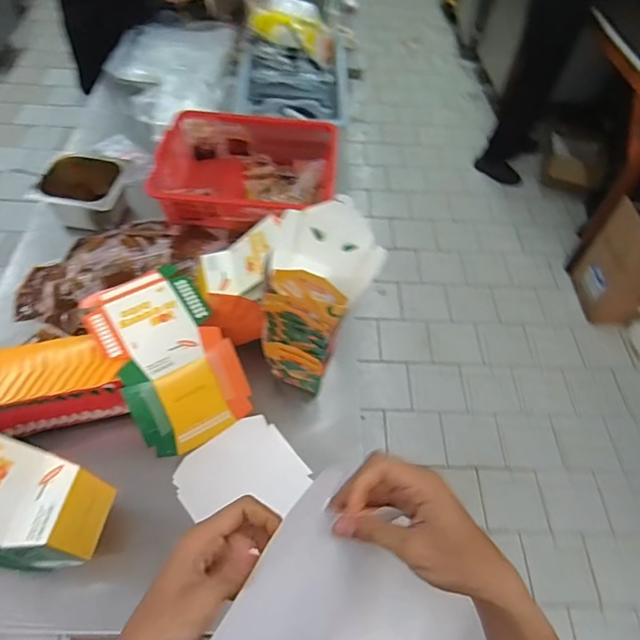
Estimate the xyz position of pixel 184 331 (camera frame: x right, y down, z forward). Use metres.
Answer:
(-0.216, 0.018, 0.786)

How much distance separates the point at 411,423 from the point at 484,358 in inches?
17.87

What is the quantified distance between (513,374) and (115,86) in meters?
1.71

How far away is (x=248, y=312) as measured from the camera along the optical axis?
2.741 ft

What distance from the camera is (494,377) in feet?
6.31

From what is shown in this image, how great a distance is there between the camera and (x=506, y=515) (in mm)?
1609

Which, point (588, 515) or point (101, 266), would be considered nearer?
point (101, 266)

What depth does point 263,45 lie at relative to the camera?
4.619ft

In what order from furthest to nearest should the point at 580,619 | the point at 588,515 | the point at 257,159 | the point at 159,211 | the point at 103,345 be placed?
the point at 588,515, the point at 580,619, the point at 257,159, the point at 159,211, the point at 103,345

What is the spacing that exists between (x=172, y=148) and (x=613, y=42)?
6.931 ft

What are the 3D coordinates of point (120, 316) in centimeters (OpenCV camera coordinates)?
(-31.7, -0.6, 78.2)

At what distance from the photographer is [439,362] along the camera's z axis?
1.95 meters

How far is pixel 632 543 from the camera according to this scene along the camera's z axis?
1.58m

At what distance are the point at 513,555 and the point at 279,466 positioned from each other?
1144 mm

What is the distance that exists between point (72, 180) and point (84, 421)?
22.06 inches

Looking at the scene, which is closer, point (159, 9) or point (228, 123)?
point (228, 123)

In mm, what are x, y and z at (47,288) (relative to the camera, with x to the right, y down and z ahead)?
(-519, -60, 938)

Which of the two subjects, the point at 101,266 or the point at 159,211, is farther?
the point at 159,211

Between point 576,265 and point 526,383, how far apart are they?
2.173 ft

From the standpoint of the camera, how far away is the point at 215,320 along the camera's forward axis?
0.82m

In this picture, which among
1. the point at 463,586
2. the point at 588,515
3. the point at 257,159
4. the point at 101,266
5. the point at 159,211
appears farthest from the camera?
the point at 588,515

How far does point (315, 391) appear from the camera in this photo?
0.84m

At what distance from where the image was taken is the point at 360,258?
2.189 feet
